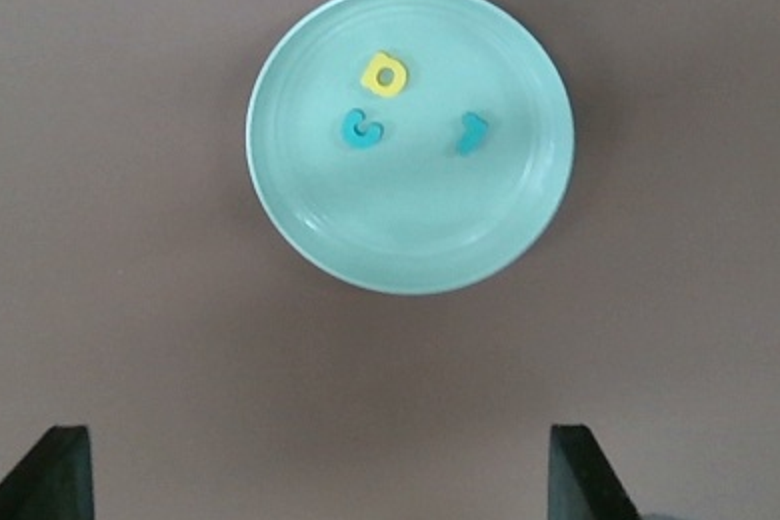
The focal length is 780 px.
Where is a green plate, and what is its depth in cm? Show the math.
Position in the image: (421, 189)
Opposite edges: (247, 138), (573, 138)
Size in pixels = 573 - 247 = 326 px
Actual size ≈ 19.6 cm
Depth = focal length * actual size / size in pixels = 780 * 19.6 / 326 = 46.9 cm
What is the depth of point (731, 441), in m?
0.55
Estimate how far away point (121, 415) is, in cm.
56.6
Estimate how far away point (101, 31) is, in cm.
48.1
